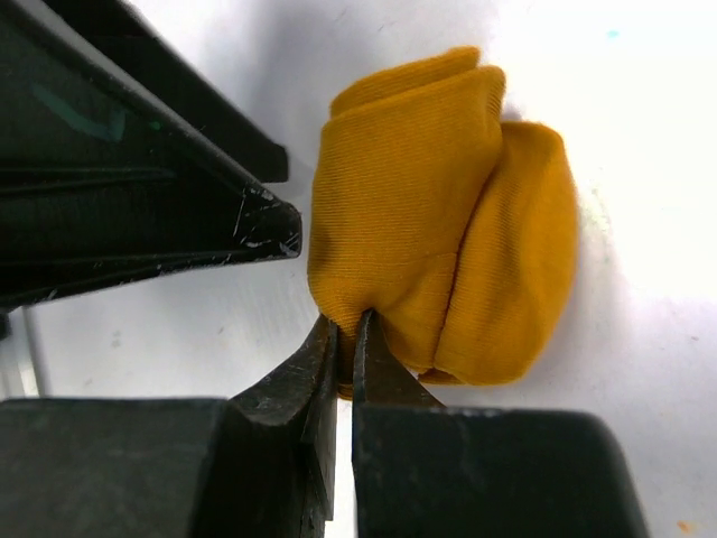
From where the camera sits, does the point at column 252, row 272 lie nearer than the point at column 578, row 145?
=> Nope.
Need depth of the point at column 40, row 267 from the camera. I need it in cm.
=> Roughly 9.6 cm.
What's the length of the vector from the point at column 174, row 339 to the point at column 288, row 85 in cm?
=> Straight line: 13.4 cm.
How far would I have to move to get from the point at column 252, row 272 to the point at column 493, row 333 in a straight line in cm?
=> Roughly 11.4 cm in a straight line.
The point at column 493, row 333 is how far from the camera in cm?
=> 12.1 cm from the camera.
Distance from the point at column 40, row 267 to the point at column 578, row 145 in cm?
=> approx 14.6 cm
